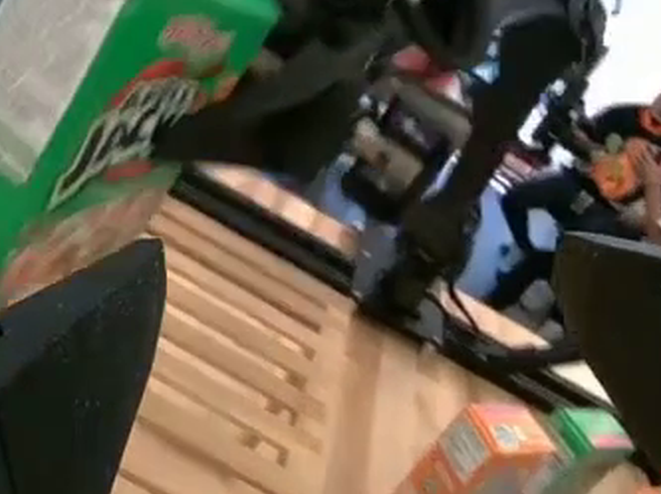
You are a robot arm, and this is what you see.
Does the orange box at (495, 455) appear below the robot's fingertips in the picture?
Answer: yes
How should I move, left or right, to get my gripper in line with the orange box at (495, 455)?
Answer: right
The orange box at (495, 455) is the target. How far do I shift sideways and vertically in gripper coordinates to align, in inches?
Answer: 5.1 inches to the right, then 12.0 inches down
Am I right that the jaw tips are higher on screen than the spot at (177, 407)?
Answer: yes
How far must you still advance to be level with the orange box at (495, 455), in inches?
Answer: 10.3 inches
